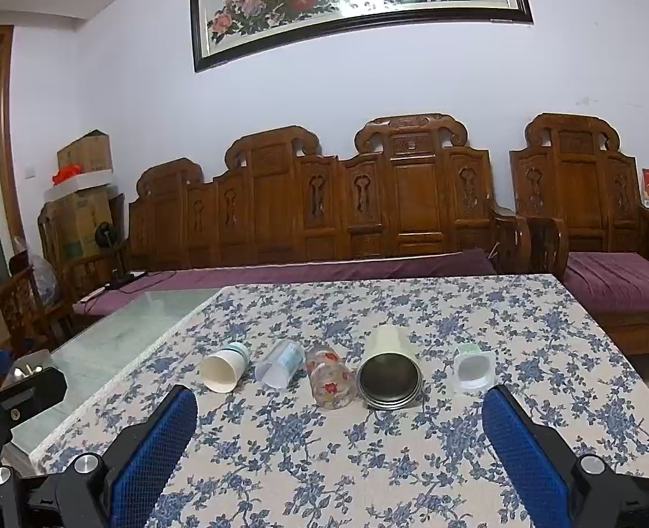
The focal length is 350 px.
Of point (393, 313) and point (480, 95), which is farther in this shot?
point (480, 95)

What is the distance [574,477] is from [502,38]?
6.044 ft

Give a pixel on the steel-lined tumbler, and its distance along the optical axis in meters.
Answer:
(389, 370), 0.484 meters

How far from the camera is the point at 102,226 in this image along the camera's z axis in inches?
71.61

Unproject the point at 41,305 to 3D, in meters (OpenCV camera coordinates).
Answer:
(-1.223, 0.149, 1.149)

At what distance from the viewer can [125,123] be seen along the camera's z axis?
196.7 cm

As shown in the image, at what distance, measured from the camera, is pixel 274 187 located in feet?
5.71

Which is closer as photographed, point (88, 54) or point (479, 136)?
point (479, 136)

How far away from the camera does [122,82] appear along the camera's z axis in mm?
1892

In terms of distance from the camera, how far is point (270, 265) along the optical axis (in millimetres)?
1727

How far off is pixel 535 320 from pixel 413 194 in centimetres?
101.8

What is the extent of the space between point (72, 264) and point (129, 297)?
22.08 inches

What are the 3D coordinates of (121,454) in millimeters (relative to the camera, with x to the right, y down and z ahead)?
(-54, 48, 70)

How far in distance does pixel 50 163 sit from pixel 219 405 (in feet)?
8.03

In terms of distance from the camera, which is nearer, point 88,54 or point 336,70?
point 336,70

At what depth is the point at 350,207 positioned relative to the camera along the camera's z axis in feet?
5.36

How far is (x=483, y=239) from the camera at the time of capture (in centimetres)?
145.1

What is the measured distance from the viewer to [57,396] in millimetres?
131
